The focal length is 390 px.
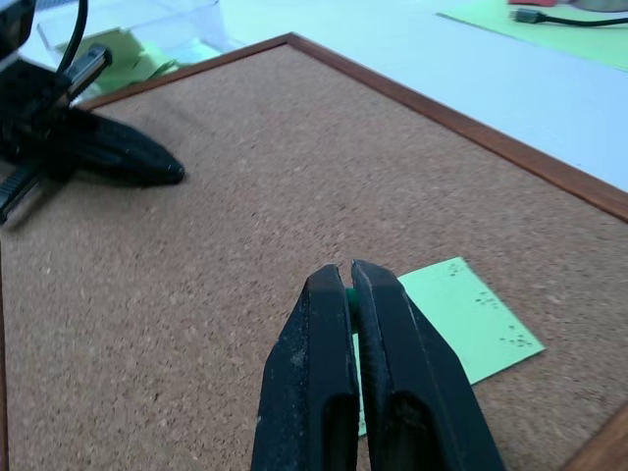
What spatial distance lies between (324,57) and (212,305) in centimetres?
25.8

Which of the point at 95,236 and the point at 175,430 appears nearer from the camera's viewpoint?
the point at 175,430

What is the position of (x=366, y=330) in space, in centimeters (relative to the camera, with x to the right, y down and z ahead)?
(1.1, 1.8, 7.6)

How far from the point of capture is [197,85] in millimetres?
320

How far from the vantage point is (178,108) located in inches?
11.65

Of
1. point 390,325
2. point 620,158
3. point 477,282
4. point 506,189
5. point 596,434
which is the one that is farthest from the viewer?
point 620,158

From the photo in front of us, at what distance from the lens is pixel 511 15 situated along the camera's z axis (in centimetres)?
38.5

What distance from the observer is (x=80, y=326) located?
0.536 ft

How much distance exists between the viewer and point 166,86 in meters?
0.325

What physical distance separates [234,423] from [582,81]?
33.2 cm

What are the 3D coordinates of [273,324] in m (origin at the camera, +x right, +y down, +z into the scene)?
(-0.014, 0.035, 0.156)

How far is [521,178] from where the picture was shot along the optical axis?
0.205 meters

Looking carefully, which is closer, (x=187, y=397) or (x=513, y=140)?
(x=187, y=397)

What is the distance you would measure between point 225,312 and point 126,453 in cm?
5.9

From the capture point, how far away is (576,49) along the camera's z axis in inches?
12.84

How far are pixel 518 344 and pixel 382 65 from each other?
268mm

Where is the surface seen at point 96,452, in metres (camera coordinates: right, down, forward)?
(-0.071, 0.072, 0.128)

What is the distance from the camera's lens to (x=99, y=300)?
0.564ft

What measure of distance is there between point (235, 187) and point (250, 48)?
0.692ft

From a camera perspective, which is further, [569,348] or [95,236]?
[95,236]

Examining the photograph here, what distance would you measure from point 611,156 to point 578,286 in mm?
116

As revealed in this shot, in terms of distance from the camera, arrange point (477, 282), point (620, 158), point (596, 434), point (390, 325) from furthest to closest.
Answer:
point (620, 158) > point (477, 282) > point (596, 434) > point (390, 325)

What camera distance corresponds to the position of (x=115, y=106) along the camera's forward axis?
30.9cm
